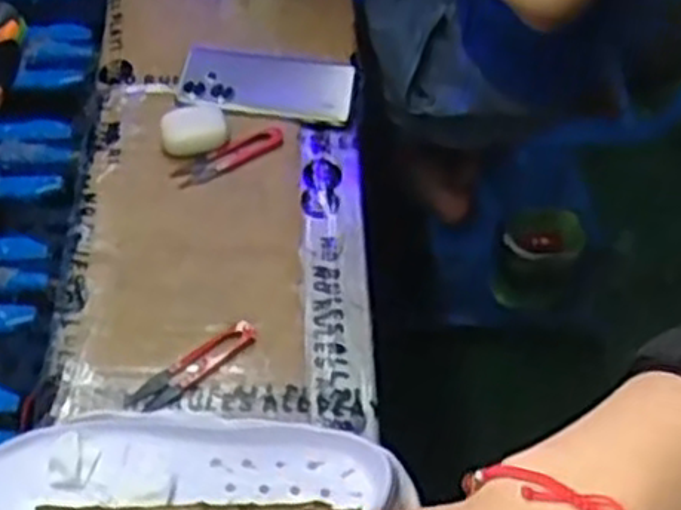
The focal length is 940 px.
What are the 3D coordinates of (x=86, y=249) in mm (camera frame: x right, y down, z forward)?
(-202, -4, 734)

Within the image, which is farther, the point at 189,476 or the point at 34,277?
the point at 34,277

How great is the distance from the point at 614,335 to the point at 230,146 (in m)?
0.90

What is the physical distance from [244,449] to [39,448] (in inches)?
4.92

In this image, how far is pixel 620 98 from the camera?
1.17 meters

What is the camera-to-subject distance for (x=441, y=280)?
4.657 feet

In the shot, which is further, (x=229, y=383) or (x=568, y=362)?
(x=568, y=362)

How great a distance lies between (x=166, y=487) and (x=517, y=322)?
988 millimetres

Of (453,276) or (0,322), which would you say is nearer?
(0,322)

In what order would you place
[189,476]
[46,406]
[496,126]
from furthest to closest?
[496,126]
[46,406]
[189,476]

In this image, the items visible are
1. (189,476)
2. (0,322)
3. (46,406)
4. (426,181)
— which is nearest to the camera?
(189,476)

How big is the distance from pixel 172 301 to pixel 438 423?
36.13 inches

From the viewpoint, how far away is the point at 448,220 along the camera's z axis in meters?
1.31

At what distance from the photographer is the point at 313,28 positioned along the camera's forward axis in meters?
0.92

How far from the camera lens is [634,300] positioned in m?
1.50

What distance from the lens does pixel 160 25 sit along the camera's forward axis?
0.90 meters

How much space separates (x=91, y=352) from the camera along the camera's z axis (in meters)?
0.68

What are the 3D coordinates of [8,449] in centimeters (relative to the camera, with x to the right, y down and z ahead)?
(-20.0, 11.7, 55.6)

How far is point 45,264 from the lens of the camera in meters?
0.77

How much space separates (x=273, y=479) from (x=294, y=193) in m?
0.27

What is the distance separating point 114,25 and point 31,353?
33.7 cm

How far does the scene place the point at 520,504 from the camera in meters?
0.28

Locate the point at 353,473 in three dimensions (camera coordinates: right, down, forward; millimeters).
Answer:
(7, 133, 584)
